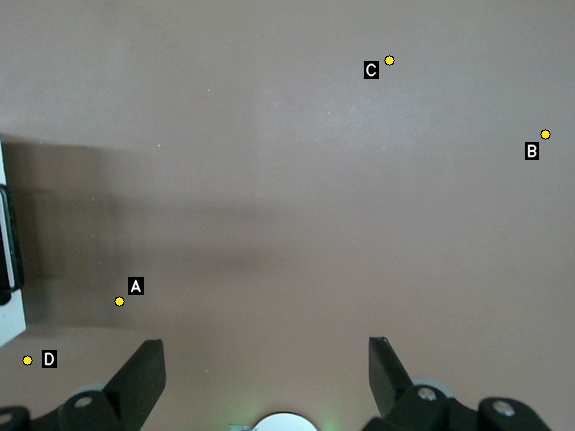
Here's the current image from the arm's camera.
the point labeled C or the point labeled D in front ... point labeled C
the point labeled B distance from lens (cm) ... 60.0
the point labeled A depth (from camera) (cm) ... 68.8
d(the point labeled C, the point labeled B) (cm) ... 30.3
